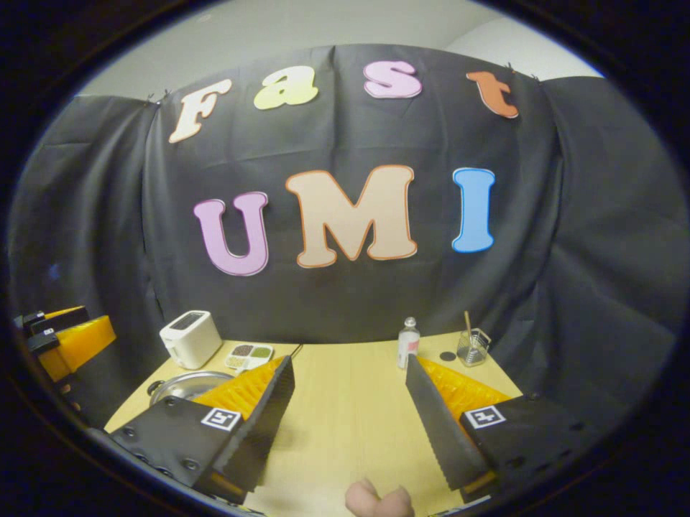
Tell me the distance from the viewpoint to the small bottle near (407,343).
A: 1184 millimetres B: 287 millimetres C: 582 millimetres D: 141 millimetres
C
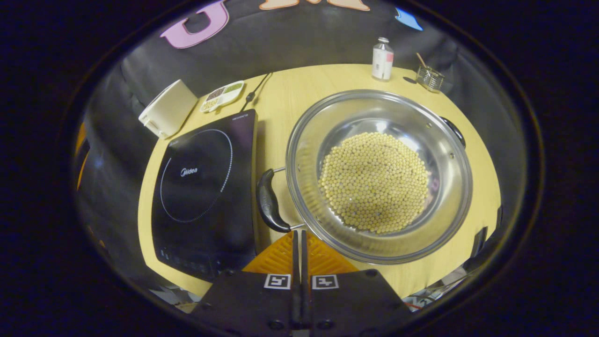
Tell me the distance from the viewpoint to the hard shove could spill beans near (374,181).
A: 210 millimetres B: 129 millimetres
A
